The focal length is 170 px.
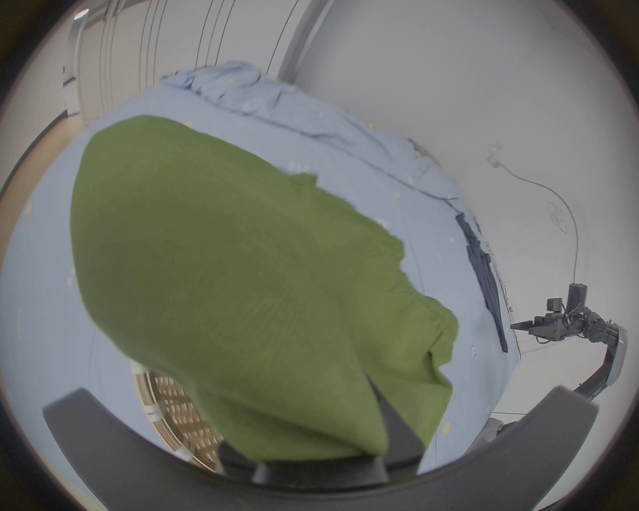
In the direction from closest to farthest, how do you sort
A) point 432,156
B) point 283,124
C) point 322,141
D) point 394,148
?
point 283,124, point 322,141, point 394,148, point 432,156

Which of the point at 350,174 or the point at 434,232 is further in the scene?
the point at 434,232

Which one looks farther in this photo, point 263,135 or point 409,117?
point 409,117

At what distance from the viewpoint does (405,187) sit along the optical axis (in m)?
0.586

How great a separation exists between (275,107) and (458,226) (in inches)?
36.71

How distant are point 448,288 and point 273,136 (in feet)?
2.046

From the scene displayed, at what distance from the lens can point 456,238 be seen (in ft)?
2.019

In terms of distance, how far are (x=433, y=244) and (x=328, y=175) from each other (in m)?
0.378

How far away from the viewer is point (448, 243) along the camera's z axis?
1.783 ft

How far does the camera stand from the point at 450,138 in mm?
1252

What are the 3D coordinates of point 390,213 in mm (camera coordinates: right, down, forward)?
(187, -112, 430)

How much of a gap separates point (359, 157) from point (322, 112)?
0.212 m

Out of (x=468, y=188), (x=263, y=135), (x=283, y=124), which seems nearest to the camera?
(x=263, y=135)

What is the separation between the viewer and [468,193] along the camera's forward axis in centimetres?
106.6

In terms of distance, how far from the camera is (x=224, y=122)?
1.097 feet

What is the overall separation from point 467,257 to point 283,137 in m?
0.814

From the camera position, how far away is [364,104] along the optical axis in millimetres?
1116

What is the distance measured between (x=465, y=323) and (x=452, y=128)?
185.4cm

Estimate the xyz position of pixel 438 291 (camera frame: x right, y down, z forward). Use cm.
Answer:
(29.6, 9.1, 37.3)

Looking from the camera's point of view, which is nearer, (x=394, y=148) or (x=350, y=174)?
(x=350, y=174)

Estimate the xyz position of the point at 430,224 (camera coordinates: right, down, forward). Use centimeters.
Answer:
(38.8, -11.1, 53.4)

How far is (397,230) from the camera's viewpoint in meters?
0.407

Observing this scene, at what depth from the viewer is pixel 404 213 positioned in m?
0.469
